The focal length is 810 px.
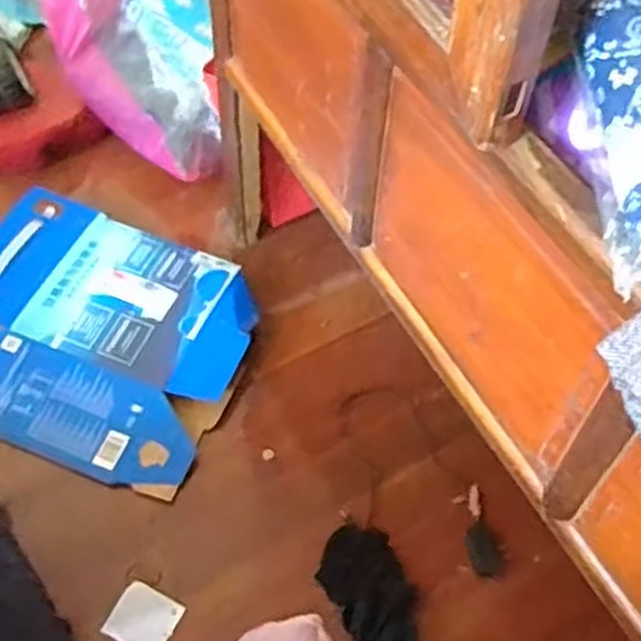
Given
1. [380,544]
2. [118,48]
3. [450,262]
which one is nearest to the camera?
[450,262]

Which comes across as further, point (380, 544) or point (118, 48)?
point (118, 48)

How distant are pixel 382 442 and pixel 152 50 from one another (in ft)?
2.30

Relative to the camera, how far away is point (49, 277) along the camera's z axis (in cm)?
113.3

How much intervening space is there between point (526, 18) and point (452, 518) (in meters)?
0.69

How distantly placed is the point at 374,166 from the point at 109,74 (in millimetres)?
739

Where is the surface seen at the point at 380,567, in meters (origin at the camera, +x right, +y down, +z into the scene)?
(0.071, 0.287, 0.928)

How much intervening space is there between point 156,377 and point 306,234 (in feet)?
1.09

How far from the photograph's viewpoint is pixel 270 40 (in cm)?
82.9

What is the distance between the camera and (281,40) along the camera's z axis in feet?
2.63

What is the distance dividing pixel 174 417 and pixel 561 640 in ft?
1.75

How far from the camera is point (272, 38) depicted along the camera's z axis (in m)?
0.82

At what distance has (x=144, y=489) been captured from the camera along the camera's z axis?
3.255ft

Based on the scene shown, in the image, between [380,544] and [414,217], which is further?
[380,544]

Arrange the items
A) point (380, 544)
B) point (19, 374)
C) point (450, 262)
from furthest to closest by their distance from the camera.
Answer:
point (19, 374)
point (380, 544)
point (450, 262)

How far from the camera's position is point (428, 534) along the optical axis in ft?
3.25

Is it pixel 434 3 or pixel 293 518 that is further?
pixel 293 518

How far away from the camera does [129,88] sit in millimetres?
1288

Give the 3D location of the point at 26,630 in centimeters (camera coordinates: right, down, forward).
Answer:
(-17.6, 18.7, 49.2)

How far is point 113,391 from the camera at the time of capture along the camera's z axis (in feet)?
3.44

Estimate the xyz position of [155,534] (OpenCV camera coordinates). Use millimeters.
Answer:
(-195, 257, 970)

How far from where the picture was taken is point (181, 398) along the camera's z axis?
1047 millimetres

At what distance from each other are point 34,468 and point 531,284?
0.70 m
